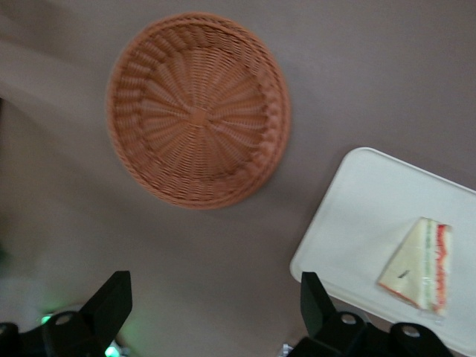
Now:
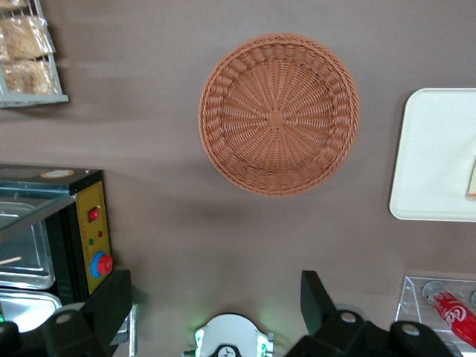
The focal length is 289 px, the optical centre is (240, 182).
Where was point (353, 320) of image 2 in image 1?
on the gripper
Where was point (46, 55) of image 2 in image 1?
out of view
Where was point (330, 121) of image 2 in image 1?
[256, 143]
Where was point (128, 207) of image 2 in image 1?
[16, 152]
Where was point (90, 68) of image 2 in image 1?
out of view
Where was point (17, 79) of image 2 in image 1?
out of view
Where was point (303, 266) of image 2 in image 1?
[181, 290]
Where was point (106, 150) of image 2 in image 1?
[11, 78]
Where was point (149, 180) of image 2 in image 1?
[49, 131]
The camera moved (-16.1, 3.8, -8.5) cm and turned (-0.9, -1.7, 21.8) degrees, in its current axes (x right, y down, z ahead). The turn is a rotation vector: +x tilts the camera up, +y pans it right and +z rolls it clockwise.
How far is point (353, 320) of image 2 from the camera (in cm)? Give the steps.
Same point in image 1: it moves with the camera, so can't triangulate
Depth by eye ≈ 10.1 cm
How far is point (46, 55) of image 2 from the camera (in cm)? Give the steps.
Same point in image 1: out of view, so can't triangulate
Depth by eye ≈ 55.7 cm
